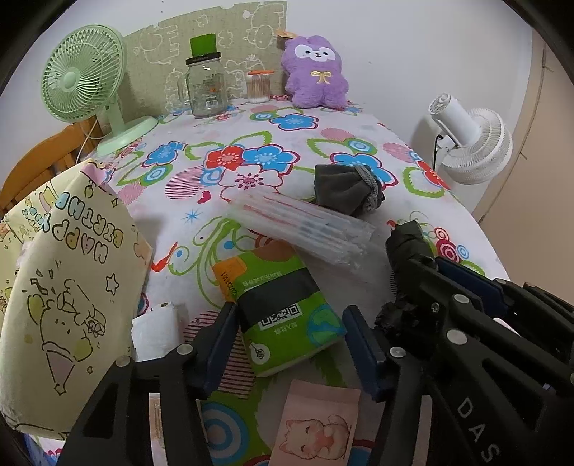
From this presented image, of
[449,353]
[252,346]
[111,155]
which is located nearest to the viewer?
[449,353]

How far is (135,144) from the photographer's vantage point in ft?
1.087

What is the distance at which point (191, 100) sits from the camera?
343 mm

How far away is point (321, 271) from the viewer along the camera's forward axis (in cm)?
15.4

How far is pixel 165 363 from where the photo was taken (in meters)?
0.064

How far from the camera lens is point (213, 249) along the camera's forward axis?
0.166 metres

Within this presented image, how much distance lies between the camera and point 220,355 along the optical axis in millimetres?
80

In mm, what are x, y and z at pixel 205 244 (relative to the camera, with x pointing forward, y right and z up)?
(169, -67, 5)

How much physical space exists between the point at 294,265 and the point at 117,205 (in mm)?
125

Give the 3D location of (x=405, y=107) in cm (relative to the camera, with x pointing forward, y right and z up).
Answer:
(52.2, 37.2, 45.8)

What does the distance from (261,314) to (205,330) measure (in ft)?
0.101

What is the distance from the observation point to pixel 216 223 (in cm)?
18.4

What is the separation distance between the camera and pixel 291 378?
11.0 centimetres

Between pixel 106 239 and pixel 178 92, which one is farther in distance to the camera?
pixel 178 92

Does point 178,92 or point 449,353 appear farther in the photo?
point 178,92

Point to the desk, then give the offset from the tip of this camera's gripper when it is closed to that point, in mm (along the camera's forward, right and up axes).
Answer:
(359, 136), offset (169, 109, 213)

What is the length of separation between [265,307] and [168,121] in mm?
514

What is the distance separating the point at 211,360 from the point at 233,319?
0.034 meters
